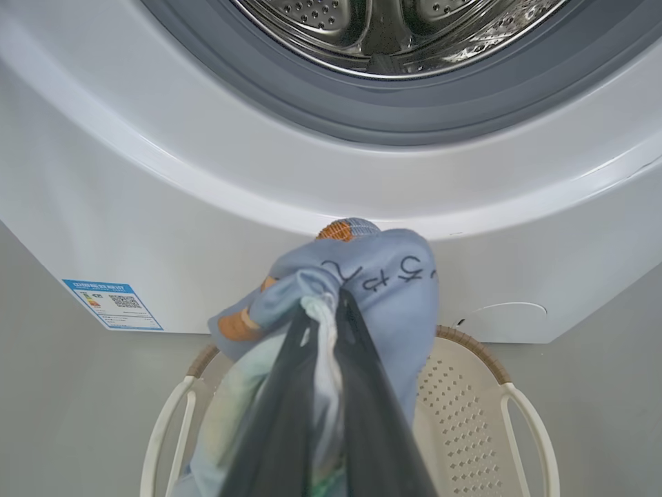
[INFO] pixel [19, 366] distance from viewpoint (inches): 15.6
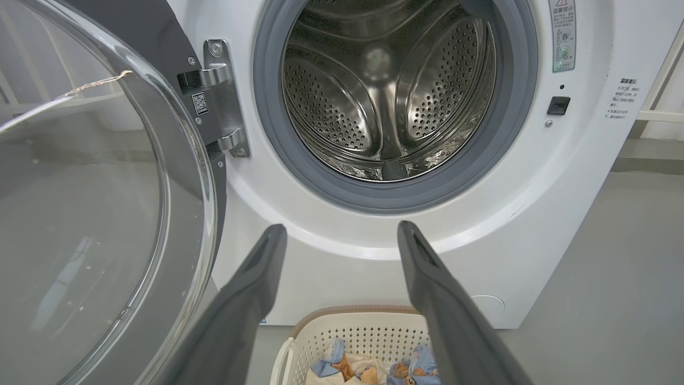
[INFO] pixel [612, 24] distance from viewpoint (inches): 9.6
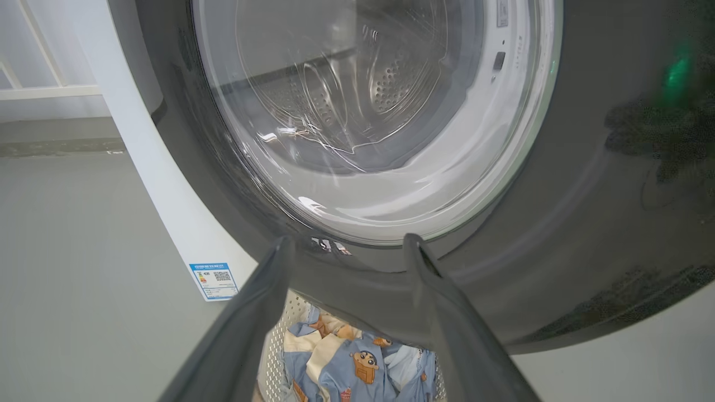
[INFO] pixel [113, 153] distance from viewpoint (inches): 42.0
